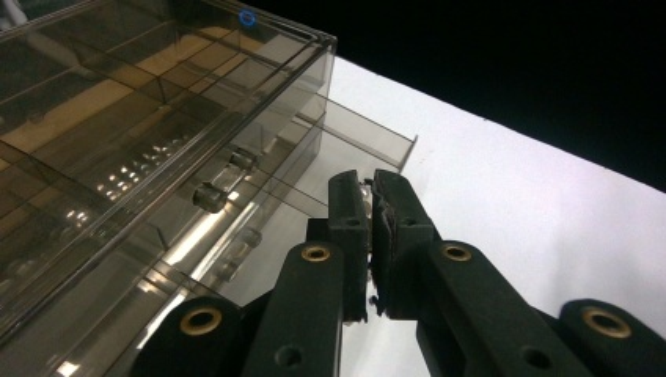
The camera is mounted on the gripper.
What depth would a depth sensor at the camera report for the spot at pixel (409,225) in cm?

~7.9cm

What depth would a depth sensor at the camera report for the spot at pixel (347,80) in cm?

~36.9cm

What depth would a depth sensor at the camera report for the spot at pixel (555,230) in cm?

~28.2cm

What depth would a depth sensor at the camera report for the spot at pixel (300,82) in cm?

~19.5cm

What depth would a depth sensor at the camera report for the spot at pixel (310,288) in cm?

~6.3cm

